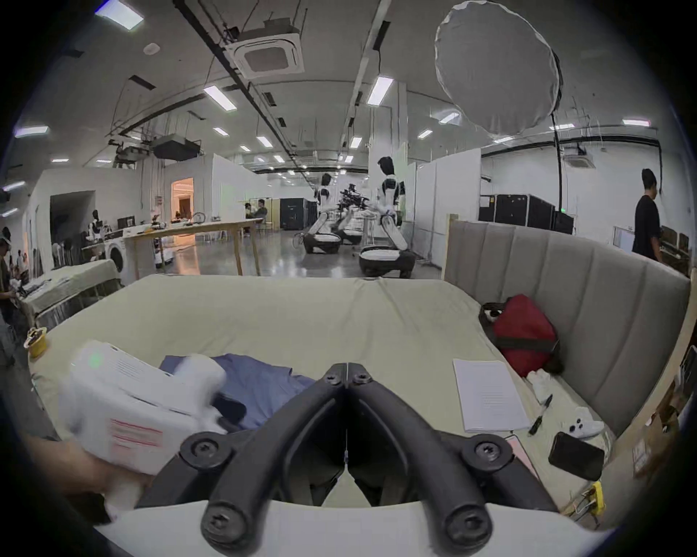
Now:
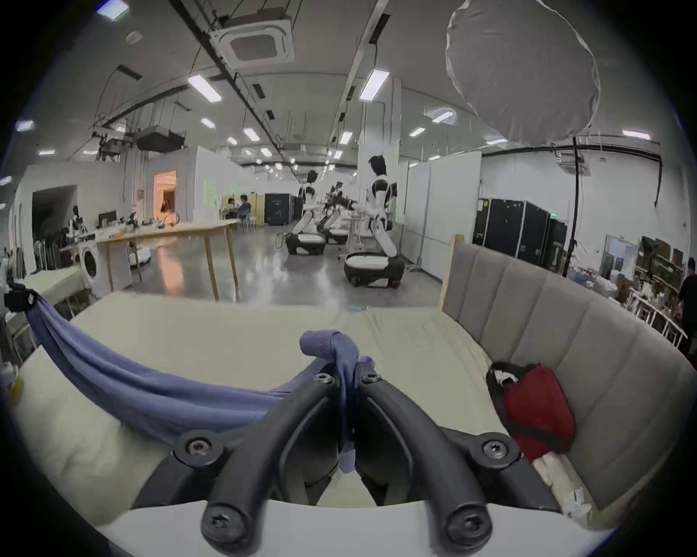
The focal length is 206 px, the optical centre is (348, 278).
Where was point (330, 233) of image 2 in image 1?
[344, 234]
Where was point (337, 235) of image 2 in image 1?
[351, 236]
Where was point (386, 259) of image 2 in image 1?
[397, 252]
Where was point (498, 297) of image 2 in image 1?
[485, 256]
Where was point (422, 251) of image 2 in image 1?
[431, 247]
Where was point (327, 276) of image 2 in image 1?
[342, 271]
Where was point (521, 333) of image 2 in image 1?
[504, 279]
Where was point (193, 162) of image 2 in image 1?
[209, 169]
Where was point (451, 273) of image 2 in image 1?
[448, 247]
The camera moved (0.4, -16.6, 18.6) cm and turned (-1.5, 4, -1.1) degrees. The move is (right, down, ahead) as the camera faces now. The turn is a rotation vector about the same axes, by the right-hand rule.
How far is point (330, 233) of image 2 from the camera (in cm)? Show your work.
In image 1: (344, 234)
Lens distortion: small
Without the rotation = (344, 234) rotated by (1.5, -4, 1.1) degrees = (330, 228)
Disparity in y = 228 - 233 = -5 px, too small to triangulate
Estimated depth ≈ 453.3 cm
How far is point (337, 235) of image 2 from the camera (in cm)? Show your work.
In image 1: (351, 236)
Lens distortion: small
Without the rotation = (351, 236) rotated by (1.5, -4, 1.1) degrees = (337, 230)
Disparity in y = 230 - 235 = -5 px, too small to triangulate
Estimated depth ≈ 460.1 cm
